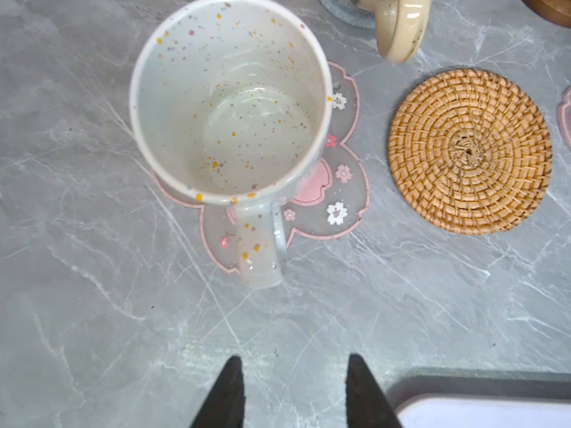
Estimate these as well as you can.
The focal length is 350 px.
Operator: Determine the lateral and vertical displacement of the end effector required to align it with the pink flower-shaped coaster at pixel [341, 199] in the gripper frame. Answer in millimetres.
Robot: 31 millimetres right and 34 millimetres down
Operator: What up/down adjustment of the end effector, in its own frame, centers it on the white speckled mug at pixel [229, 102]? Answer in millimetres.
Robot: 20 millimetres up
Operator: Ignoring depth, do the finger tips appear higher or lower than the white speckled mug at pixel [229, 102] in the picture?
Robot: lower
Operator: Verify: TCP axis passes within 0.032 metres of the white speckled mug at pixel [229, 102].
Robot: no
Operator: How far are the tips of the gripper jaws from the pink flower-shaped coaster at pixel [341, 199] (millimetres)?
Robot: approx. 152 millimetres
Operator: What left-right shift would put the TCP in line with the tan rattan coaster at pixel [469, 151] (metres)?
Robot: 0.118 metres right
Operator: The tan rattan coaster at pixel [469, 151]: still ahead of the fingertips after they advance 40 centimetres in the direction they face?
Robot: no
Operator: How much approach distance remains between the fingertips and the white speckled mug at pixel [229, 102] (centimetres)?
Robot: approx. 17.9 centimetres
